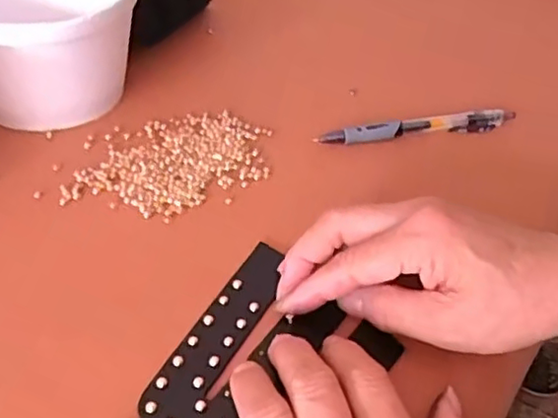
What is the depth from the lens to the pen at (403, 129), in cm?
42.6
